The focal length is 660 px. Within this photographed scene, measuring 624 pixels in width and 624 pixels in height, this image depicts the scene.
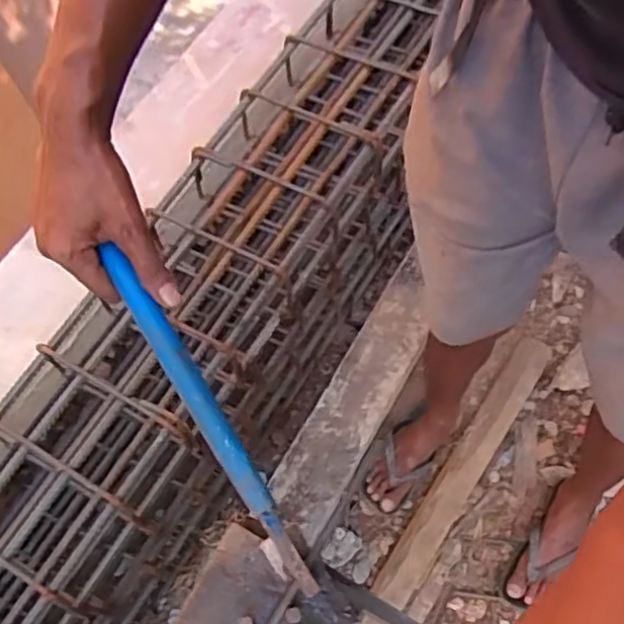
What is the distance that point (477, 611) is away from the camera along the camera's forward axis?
1.154 meters

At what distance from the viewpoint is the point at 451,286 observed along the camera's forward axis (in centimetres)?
82.5

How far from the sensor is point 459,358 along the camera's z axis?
102.9cm

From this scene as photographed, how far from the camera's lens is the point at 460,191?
2.416 ft

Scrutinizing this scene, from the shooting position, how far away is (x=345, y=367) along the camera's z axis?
1.354m

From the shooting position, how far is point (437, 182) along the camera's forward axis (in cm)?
76.2

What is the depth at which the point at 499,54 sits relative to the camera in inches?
24.73

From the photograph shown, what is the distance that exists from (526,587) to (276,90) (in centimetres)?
99.2

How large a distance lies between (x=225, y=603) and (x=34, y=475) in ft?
2.149

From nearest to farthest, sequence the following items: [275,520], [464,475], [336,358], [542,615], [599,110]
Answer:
[542,615]
[275,520]
[599,110]
[464,475]
[336,358]

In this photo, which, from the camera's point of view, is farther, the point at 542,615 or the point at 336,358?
the point at 336,358

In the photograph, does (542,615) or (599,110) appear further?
(599,110)

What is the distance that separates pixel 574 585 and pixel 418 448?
1.020 meters

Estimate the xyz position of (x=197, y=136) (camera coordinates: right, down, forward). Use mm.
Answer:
(-204, -289, 1277)

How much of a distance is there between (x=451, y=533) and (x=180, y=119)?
35.45 inches

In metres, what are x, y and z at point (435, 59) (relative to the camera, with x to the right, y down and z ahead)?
(0.112, -0.216, 0.673)

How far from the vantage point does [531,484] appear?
1279 mm

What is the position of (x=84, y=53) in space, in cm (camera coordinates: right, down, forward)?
(-15.4, -16.5, 49.4)

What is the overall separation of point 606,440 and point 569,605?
0.764 metres

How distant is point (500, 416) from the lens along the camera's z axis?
1317mm

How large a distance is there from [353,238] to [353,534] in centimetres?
56.3

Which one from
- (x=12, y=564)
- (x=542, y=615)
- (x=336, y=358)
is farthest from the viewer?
(x=336, y=358)

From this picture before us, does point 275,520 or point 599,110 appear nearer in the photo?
point 275,520
